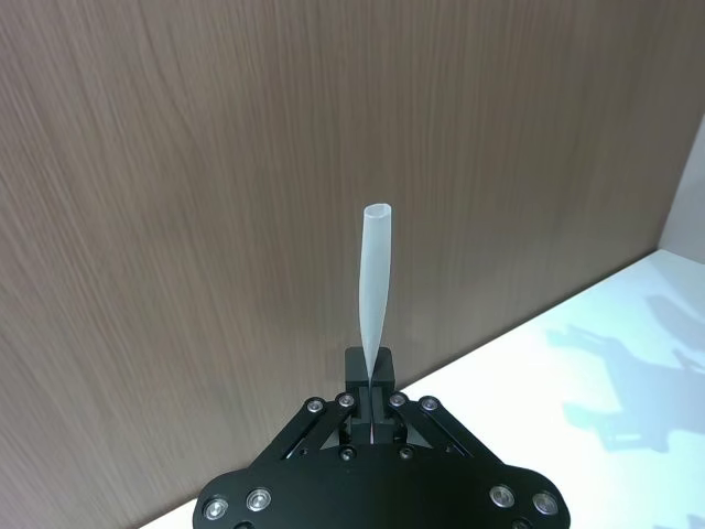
**Question:** distance from the surface at (109, 507) to the white straw @ (375, 281)? Reply in plain English.
**Answer:** The real-world distance between the surface at (109, 507) and the white straw @ (375, 281) is approximately 33 centimeters.

**Question:** How far does the white straw @ (375, 281) lie from the point of view of this shot? Reply in plain English.
**Answer:** The z-distance from the camera to the white straw @ (375, 281) is 15 centimeters.

**Question:** Of the two, the surface at (609, 141) and the surface at (109, 507), which one is farther back? Reply in plain English.
**Answer:** Depth comparison of the surface at (609, 141) and the surface at (109, 507): the farther is the surface at (609, 141).

**Question:** The surface at (213, 161) and the surface at (137, 69): distance? Reply in plain English.
**Answer:** The surface at (137, 69) lies at a distance from the surface at (213, 161) of about 6 centimeters.

**Question:** Which of these two is further from the camera: the surface at (137, 69), the surface at (539, 425)? Reply in plain English.
**Answer:** For the surface at (137, 69) versus the surface at (539, 425), the deeper object is the surface at (539, 425).

**Question:** closer one? the surface at (503, 54) / the surface at (213, 161)
Reply in plain English.
**Answer:** From the camera's viewpoint, the closer of the surface at (503, 54) and the surface at (213, 161) is the surface at (213, 161).

**Question:** What's the distance to the surface at (359, 73) from the camera position? Reply in plain English.
**Answer:** Looking through the camera, the surface at (359, 73) is about 30 centimeters away.

